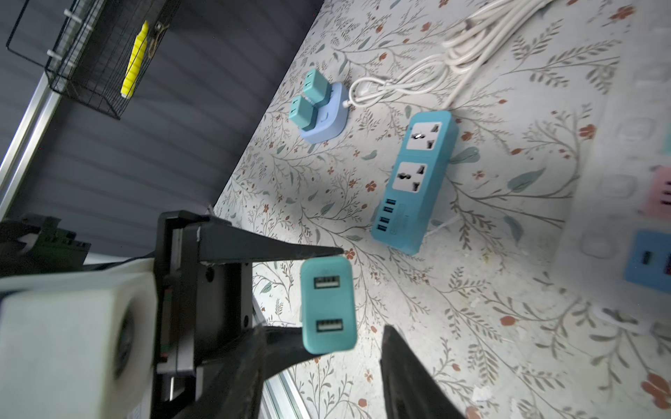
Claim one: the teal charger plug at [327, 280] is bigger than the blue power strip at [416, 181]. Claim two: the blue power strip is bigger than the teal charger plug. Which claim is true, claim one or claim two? claim two
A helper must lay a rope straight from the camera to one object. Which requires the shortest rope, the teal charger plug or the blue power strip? the teal charger plug
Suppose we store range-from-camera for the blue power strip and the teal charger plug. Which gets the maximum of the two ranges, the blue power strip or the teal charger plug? the blue power strip
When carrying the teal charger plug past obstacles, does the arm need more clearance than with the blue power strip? no
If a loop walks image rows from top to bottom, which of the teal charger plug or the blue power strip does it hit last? the teal charger plug
